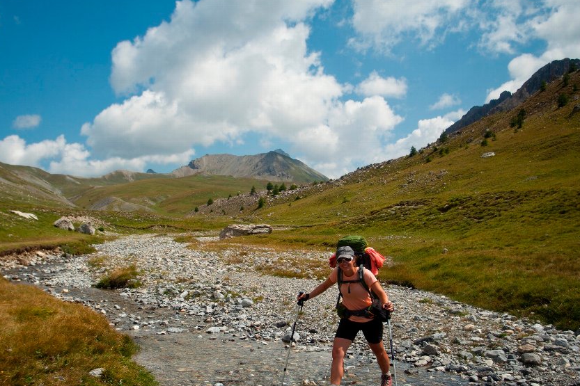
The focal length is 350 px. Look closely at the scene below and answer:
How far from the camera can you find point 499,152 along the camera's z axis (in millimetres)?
7937

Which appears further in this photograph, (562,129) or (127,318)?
(127,318)

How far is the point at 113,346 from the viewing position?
10124 mm

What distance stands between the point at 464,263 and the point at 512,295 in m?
7.50

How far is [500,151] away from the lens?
7883 millimetres

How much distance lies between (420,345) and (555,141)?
8.18m

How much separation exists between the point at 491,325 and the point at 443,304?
4070 mm

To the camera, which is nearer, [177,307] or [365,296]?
[365,296]

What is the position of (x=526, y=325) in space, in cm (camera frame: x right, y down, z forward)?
(747, 430, 1158)

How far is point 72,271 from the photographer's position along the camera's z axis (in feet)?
85.0

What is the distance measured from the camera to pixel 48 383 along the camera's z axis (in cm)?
717

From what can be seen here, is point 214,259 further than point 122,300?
Yes

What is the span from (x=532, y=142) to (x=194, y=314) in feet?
49.3

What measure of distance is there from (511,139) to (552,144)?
1.91 m

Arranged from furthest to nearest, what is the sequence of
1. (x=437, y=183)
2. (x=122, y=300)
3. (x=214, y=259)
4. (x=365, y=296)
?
(x=214, y=259) > (x=437, y=183) > (x=122, y=300) > (x=365, y=296)

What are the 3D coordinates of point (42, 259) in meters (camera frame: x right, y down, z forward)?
(-23.54, 6.35, 30.01)

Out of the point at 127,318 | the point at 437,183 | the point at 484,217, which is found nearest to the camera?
the point at 484,217

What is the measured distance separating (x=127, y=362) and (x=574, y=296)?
10.9 m

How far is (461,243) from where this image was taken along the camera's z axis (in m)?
18.0

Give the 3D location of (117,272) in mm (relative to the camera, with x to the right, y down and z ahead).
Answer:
(-12158, 5600, 22697)

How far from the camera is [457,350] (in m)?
11.0

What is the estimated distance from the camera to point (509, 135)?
8509 millimetres

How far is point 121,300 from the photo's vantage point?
18.3 m
